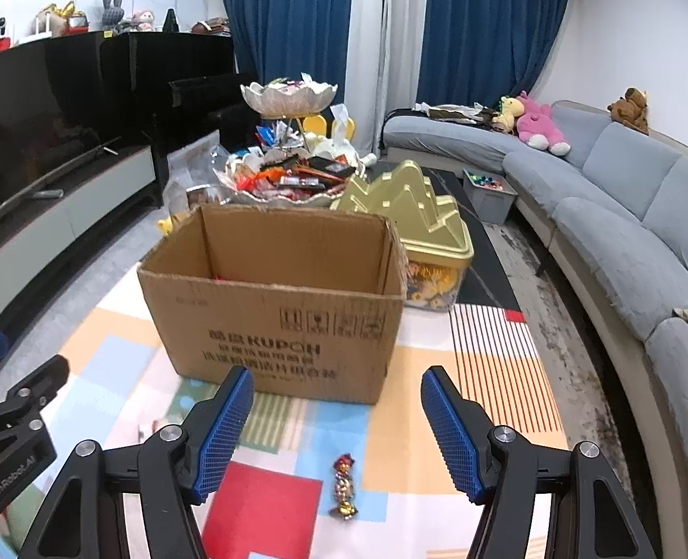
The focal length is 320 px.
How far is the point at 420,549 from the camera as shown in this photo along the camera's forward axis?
196 millimetres

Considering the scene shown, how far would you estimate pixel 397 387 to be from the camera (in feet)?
1.132

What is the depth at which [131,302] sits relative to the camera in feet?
1.384

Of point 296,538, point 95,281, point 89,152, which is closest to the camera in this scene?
point 296,538

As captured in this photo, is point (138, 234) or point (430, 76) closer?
point (138, 234)

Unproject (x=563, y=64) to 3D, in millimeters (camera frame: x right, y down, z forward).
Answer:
(1943, -1902, 1787)

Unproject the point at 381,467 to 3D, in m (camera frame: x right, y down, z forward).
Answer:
(0.037, 0.181, 0.265)

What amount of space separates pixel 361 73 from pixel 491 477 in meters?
2.666

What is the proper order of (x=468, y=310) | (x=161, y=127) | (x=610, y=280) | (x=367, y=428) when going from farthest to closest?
(x=161, y=127)
(x=610, y=280)
(x=468, y=310)
(x=367, y=428)

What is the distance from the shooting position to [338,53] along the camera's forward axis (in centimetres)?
201.8

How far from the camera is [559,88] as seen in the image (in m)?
1.936

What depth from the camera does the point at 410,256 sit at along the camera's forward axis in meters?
0.399

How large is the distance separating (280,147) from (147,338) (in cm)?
71.2

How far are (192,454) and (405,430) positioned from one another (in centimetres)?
28.0

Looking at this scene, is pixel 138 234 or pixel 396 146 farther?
pixel 396 146

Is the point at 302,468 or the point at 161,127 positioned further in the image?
the point at 161,127

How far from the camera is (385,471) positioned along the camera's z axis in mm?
262

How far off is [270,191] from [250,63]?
2.509 metres

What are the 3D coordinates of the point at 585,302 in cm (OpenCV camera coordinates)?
(84.8, 7.5, 87.5)

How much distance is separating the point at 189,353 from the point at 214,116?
75.84 inches

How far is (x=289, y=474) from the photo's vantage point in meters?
0.255

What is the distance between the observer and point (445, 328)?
0.426m

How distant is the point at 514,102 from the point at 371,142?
1.254 metres
